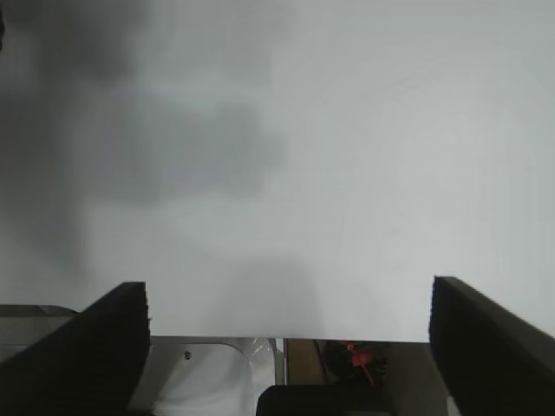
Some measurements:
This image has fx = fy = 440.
The point at (x=263, y=284) has a depth from the camera of 0.313 m.
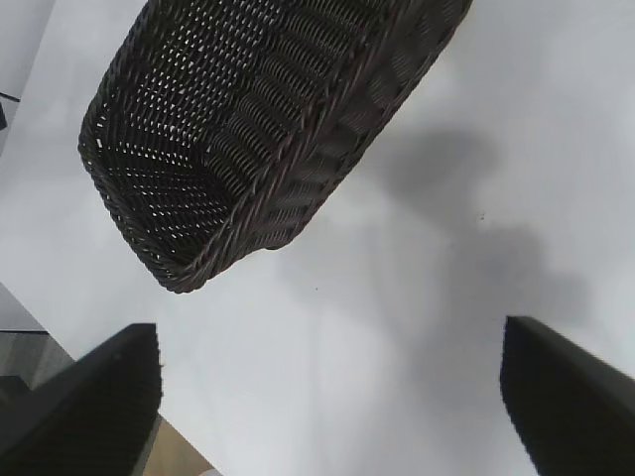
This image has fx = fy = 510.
The point at (x=170, y=306) has a depth from the camera of 0.428 m.
